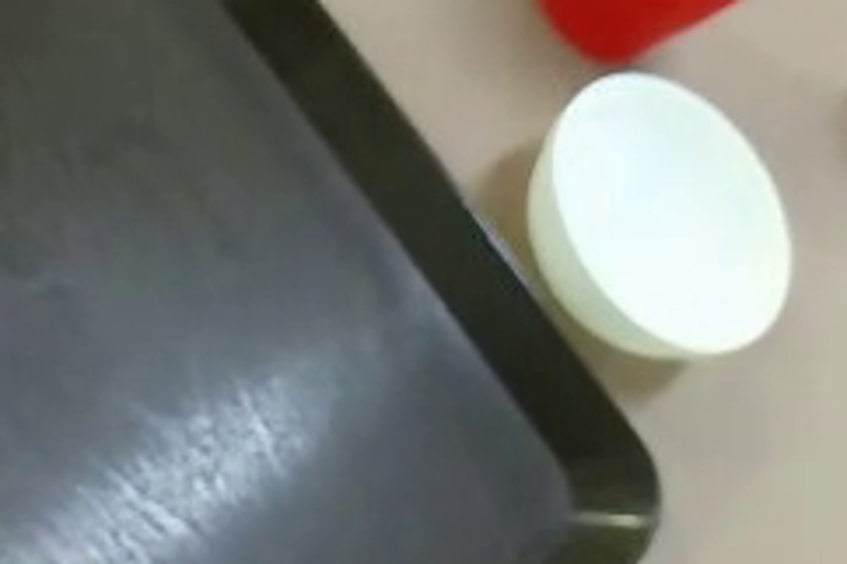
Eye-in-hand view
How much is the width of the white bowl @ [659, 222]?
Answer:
About 11.3 centimeters
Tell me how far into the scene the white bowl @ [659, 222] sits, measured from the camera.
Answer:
About 46.6 centimeters
